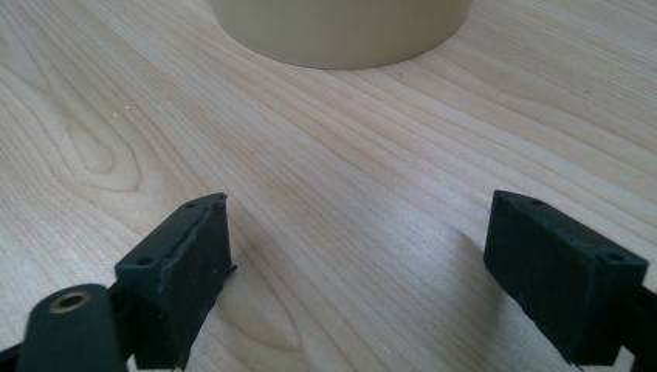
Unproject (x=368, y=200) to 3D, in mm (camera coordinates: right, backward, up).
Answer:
(14, -113, -5)

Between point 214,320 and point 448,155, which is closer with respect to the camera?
point 214,320

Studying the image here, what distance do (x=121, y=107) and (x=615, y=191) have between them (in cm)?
18.5

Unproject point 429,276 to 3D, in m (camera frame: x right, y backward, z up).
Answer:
(0.031, -0.100, -0.027)

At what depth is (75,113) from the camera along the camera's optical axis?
133mm

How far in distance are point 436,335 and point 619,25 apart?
16.9cm

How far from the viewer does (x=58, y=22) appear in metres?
0.161

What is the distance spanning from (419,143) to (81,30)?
165 millimetres

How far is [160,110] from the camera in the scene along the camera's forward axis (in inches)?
5.24

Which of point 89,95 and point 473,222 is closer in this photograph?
point 473,222

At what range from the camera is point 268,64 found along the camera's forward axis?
0.477 feet

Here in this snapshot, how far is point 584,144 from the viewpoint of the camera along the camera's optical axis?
4.83 inches

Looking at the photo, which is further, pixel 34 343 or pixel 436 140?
pixel 436 140

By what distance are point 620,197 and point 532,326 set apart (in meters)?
0.058

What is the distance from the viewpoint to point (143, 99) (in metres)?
0.136

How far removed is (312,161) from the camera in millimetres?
121

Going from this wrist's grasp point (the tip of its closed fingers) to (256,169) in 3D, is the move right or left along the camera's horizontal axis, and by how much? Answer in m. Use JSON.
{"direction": "left", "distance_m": 0.034}

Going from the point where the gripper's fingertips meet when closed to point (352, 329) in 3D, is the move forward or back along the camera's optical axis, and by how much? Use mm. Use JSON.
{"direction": "back", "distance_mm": 19}

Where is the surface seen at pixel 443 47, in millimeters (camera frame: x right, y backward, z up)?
(52, -149, 62)

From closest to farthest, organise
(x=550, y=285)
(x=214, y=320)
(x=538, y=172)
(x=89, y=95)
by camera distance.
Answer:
(x=550, y=285), (x=214, y=320), (x=538, y=172), (x=89, y=95)

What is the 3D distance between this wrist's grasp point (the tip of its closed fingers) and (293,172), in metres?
0.025

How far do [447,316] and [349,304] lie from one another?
0.091 feet

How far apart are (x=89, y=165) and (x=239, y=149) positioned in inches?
2.14

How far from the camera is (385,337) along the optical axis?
0.092 m

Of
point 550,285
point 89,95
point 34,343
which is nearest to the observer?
point 34,343

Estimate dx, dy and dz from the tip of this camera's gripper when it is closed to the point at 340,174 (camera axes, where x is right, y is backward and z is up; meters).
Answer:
(-0.004, -0.005, 0.013)

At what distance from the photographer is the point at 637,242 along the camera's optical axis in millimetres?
104
